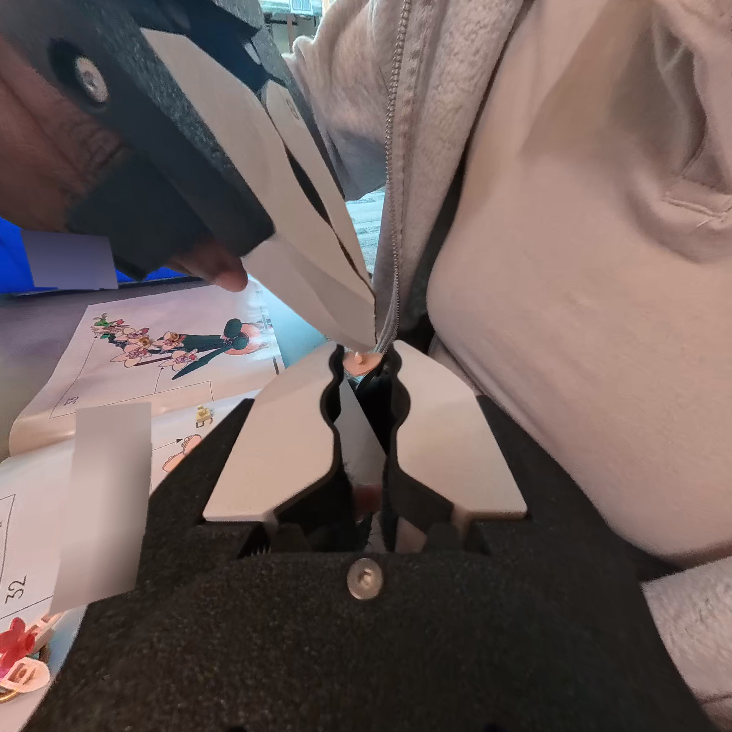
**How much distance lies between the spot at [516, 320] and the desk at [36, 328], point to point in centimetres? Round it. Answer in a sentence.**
The 3D distance between the spot at [516, 320] and the desk at [36, 328] comes to 42cm.

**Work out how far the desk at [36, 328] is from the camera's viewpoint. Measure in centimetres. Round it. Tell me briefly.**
The desk at [36, 328] sits 29cm from the camera.

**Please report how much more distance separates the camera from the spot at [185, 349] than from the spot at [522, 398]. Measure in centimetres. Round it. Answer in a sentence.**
The distance from the camera to the spot at [185, 349] minus the distance to the spot at [522, 398] comes out to 10cm.

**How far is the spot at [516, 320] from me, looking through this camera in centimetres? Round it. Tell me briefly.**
The spot at [516, 320] is at a depth of 17cm.

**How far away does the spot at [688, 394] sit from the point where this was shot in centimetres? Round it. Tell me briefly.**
The spot at [688, 394] lies at roughly 11cm from the camera.

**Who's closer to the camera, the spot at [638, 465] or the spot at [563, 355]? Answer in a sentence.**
Weighing the spot at [638, 465] against the spot at [563, 355] for camera distance, the nearer is the spot at [638, 465].

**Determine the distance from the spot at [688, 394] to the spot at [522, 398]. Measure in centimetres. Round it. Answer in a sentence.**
The distance separating the spot at [688, 394] and the spot at [522, 398] is roughly 7cm.

